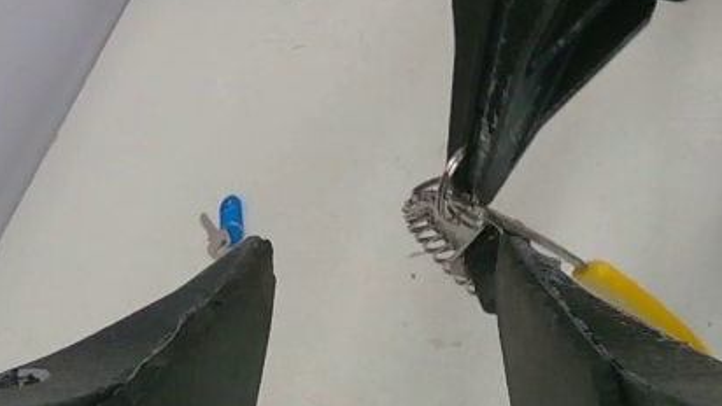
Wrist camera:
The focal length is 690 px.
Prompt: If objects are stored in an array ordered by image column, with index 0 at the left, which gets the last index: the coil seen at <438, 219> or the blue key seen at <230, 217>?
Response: The coil.

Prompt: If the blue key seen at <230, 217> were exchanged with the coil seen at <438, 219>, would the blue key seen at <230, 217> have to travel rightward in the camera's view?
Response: Yes.

